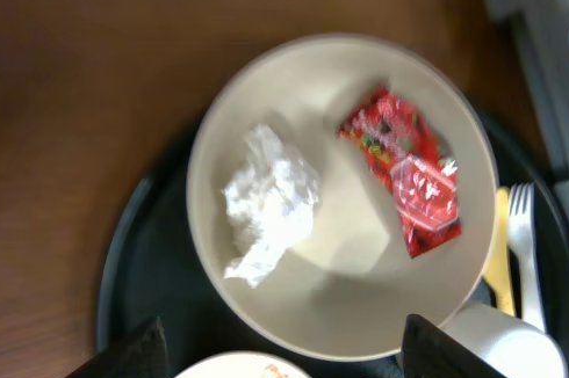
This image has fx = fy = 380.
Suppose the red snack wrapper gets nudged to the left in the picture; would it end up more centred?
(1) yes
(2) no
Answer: (1) yes
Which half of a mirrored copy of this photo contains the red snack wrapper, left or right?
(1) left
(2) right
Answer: (1) left
